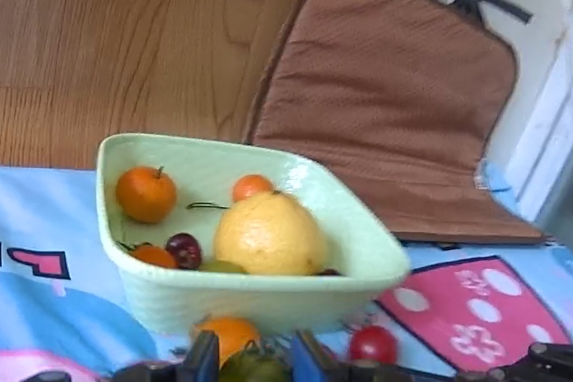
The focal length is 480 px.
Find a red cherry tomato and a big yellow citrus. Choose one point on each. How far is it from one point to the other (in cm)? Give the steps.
Red cherry tomato: at (372, 345), depth ≈ 24.7 cm
Big yellow citrus: at (269, 231), depth ≈ 25.8 cm
Gap in the image plane ≈ 8.2 cm
Depth gap = 25.8 − 24.7 = 1.1 cm
Straight-line distance = √(gap in the image plane² + depth gap²) = √(8.2² + 1.1²) = 8.3 cm
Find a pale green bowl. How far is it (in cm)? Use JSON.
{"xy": [264, 303], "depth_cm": 22.8}
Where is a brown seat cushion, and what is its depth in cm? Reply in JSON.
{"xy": [387, 108], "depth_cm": 51.4}
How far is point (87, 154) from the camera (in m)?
0.402
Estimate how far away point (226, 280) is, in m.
0.209
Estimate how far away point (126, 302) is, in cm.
25.5
